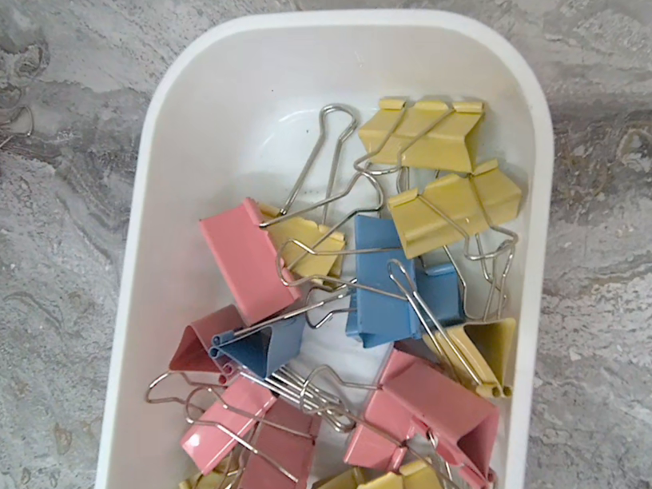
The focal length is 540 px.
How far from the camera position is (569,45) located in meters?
0.227

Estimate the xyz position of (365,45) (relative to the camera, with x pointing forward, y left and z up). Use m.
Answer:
(0.208, -0.016, 0.073)

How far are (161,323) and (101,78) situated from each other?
0.163m

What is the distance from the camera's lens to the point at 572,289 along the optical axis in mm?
221

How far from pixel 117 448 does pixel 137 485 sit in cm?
2.1

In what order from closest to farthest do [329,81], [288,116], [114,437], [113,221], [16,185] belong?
[114,437] < [329,81] < [288,116] < [113,221] < [16,185]

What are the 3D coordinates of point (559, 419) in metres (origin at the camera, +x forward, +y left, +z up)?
(0.220, -0.100, -0.070)

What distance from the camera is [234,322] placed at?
9.73 inches

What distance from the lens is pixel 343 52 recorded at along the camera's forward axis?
0.218 meters

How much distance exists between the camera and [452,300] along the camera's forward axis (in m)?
0.225

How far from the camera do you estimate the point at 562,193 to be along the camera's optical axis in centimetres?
22.5

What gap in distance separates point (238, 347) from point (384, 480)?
0.271ft

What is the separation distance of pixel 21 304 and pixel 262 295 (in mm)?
184

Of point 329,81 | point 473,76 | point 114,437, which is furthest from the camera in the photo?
point 329,81

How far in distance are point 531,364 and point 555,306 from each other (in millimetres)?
70

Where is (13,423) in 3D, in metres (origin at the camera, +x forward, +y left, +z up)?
(0.339, 0.180, -0.097)

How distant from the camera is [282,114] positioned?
27.8 cm

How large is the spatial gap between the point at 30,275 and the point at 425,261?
0.790 feet

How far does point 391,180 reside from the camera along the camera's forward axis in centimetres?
25.3

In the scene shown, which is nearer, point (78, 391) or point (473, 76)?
point (473, 76)

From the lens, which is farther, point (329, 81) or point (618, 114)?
point (329, 81)

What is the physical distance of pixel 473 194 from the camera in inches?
8.66

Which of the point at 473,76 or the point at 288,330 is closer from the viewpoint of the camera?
the point at 473,76
